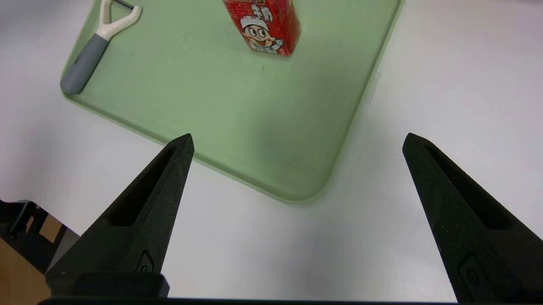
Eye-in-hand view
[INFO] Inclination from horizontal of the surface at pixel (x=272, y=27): 82 deg
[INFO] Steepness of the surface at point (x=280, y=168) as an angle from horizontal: 0 deg
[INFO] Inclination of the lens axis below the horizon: 69 deg
